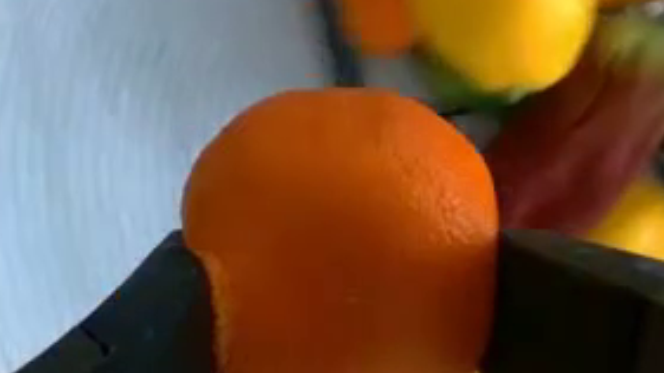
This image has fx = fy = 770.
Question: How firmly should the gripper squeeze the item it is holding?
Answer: Gently, without crushing it

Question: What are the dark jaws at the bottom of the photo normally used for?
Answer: They are used for gripping and picking up objects.

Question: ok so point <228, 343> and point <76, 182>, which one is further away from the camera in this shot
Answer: Point <76, 182>.

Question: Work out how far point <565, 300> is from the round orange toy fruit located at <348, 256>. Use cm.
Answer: 2.6cm.

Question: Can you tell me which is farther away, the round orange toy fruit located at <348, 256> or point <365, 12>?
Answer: Point <365, 12>.

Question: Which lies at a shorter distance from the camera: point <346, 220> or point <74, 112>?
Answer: Point <346, 220>.

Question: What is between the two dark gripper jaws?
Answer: A round orange fruit

